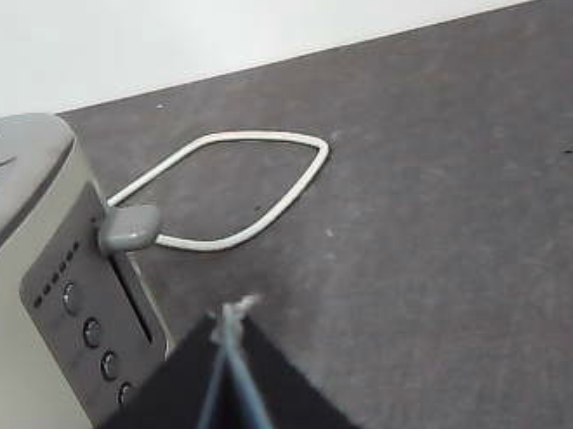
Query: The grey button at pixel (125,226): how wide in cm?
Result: 2.9 centimeters
